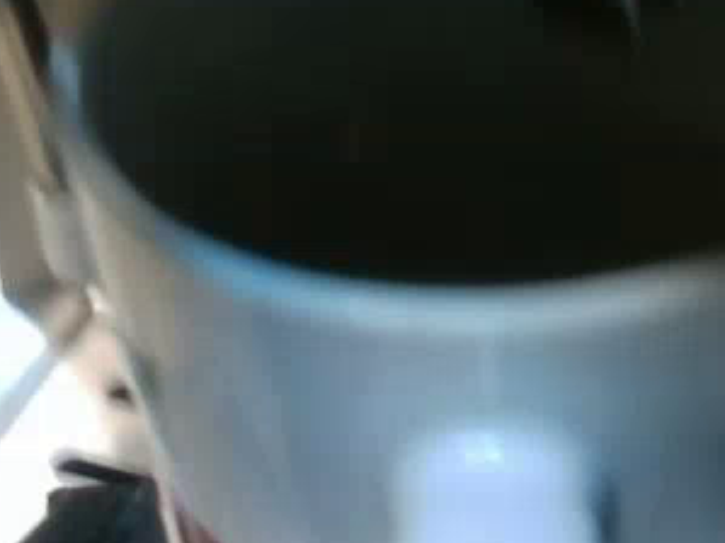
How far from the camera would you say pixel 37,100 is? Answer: 23.3 cm
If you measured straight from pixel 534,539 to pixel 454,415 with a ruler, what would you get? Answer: 1.6 cm
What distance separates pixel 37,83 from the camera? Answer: 22.6 cm
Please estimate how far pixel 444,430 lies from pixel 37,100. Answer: 13.1 cm
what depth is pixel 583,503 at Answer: 11.5 cm
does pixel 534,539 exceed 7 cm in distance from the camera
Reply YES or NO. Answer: YES
